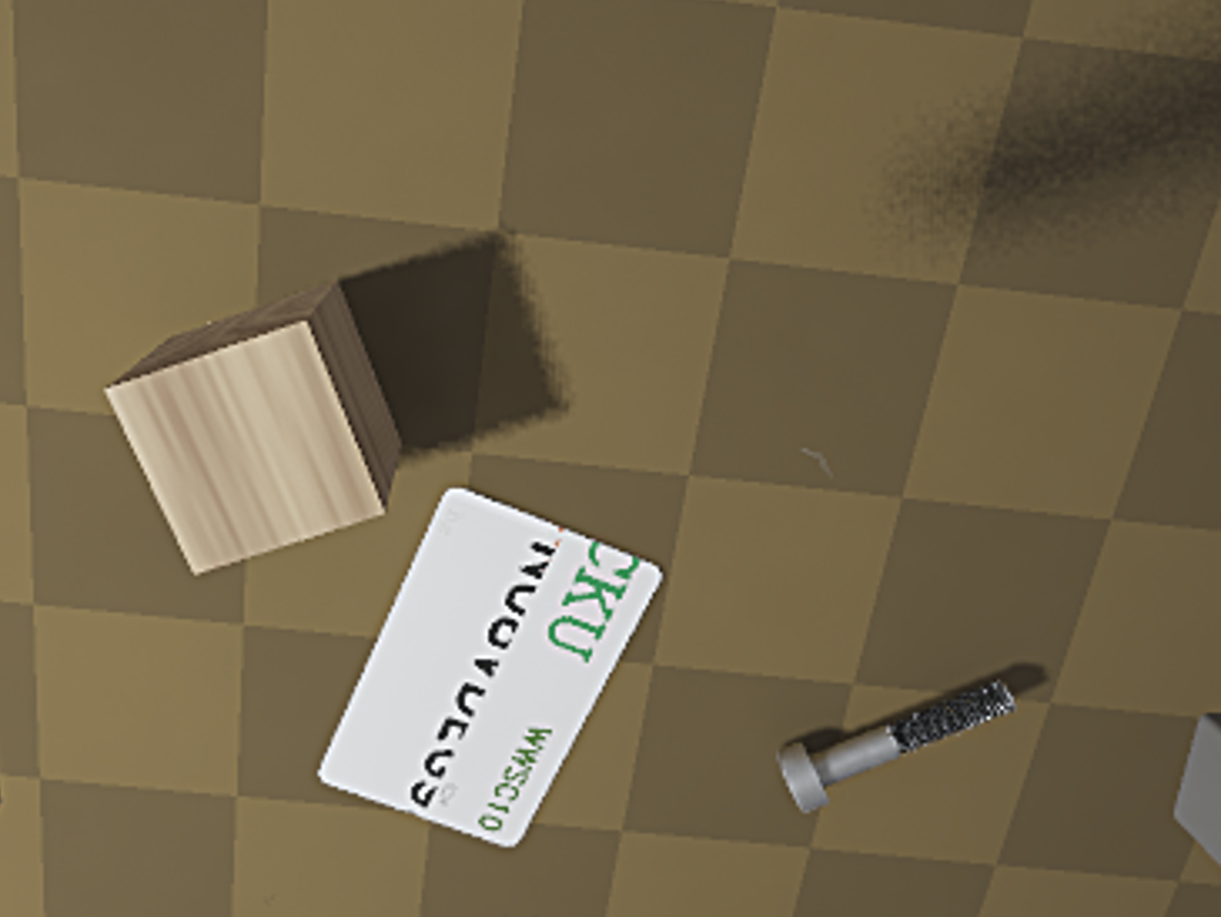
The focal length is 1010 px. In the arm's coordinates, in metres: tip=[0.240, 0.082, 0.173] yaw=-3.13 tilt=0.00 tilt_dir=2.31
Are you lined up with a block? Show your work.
Block: pixel (262, 430)
Spot straight below the gripper: (531, 369)
Error right in the image ≈ -0.050 m
Error up in the image ≈ 0.000 m
Image right, in the arm's axes = (cos(yaw), sin(yaw)) = (cos(-3.13), sin(-3.13)) = (-1.000, -0.012)
Image up, in the arm's axes = (-sin(yaw), cos(yaw)) = (0.012, -1.000)
Move = error right · image right + error up · image up = -0.050 · (-1.000, -0.012) + 0.000 · (0.012, -1.000) = (0.050, 0.001) m
New position = tip + move = (0.240, 0.082) + (0.050, 0.001) = (0.290, 0.083) m
Distance to move = √(0.050² + 0.001²) = 0.050 m
Lined up (within 0.02 m)? 0.050 ≥ 0.02, so no
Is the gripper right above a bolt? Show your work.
Bolt: pixel (888, 744)
Spot straight below the gripper: (531, 369)
Error right in the image ≈ 0.085 m
Error up in the image ≈ -0.087 m
Image right, in the arm's axes = (cos(yaw), sin(yaw)) = (cos(-3.13), sin(-3.13)) = (-1.000, -0.012)
Image up, in the arm's axes = (-sin(yaw), cos(yaw)) = (0.012, -1.000)
Move = error right · image right + error up · image up = 0.085 · (-1.000, -0.012) + (-0.087) · (0.012, -1.000) = (-0.086, 0.086) m
New position = tip + move = (0.240, 0.082) + (-0.086, 0.086) = (0.154, 0.168) m
Distance to move = √((-0.086)² + 0.086²) = 0.122 m
Lined up (within 0.02 m)? 0.122 ≥ 0.02, so no
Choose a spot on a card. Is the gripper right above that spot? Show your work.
Card: pixel (486, 667)
Spot straight below the gripper: (531, 369)
Error right in the image ≈ -0.009 m
Error up in the image ≈ -0.073 m
Image right, in the arm's axes = (cos(yaw), sin(yaw)) = (cos(-3.13), sin(-3.13)) = (-1.000, -0.012)
Image up, in the arm's axes = (-sin(yaw), cos(yaw)) = (0.012, -1.000)
Move = error right · image right + error up · image up = -0.009 · (-1.000, -0.012) + (-0.073) · (0.012, -1.000) = (0.008, 0.073) m
New position = tip + move = (0.240, 0.082) + (0.008, 0.073) = (0.248, 0.155) m
Distance to move = √(0.008² + 0.073²) = 0.073 m
Lined up (within 0.02 m)? 0.073 ≥ 0.02, so no
